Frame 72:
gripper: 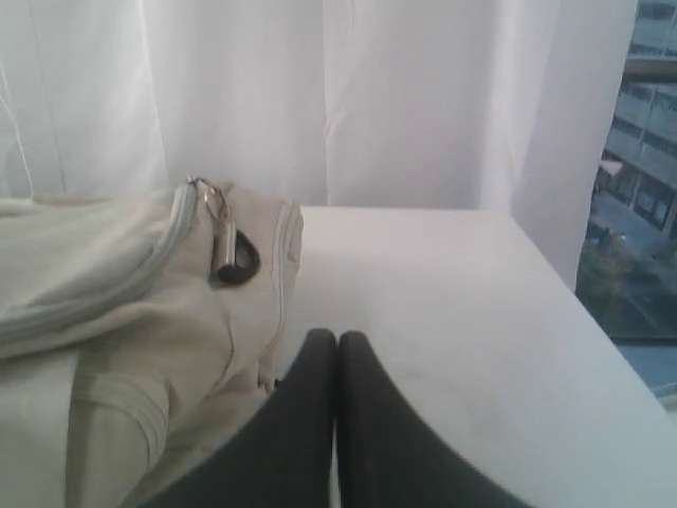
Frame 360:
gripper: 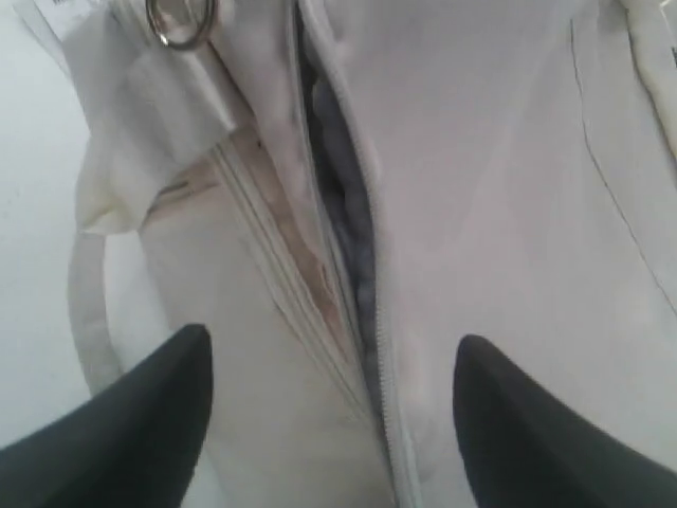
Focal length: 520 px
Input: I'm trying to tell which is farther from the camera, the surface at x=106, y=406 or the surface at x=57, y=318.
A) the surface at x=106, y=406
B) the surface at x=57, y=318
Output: B) the surface at x=57, y=318
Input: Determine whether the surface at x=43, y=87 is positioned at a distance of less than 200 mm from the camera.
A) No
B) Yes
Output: A) No
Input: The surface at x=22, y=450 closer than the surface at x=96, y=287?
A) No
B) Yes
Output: B) Yes
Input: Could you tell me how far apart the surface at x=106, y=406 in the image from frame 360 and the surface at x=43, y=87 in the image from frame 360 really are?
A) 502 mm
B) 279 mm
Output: B) 279 mm
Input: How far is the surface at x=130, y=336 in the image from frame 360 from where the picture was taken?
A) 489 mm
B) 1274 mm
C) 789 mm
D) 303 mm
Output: D) 303 mm
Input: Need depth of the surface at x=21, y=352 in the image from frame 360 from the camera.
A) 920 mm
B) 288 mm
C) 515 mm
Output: B) 288 mm
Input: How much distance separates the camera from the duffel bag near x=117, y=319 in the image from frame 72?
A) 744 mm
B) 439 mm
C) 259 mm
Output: C) 259 mm
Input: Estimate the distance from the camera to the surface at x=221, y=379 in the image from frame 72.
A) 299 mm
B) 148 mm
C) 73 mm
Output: A) 299 mm
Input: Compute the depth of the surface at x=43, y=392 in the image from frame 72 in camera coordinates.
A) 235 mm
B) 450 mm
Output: A) 235 mm
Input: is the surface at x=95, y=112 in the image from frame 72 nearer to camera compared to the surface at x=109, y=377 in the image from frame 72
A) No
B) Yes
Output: A) No
